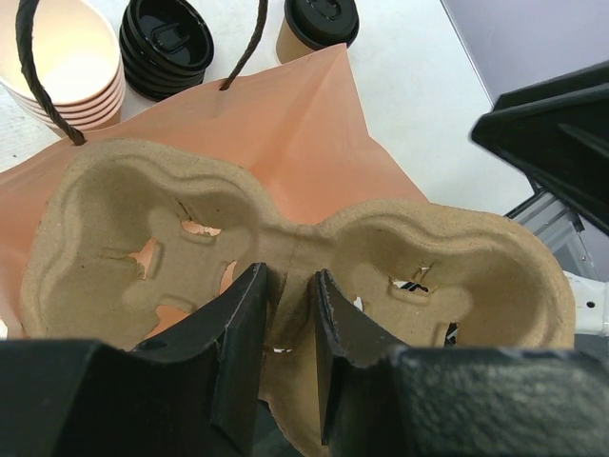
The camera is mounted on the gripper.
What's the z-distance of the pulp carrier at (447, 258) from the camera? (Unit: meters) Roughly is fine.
0.15 m
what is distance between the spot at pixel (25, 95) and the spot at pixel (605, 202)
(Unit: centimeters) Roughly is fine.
35 cm
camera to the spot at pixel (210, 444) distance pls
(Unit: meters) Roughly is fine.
0.07 m
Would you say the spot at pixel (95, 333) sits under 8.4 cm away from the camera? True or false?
false
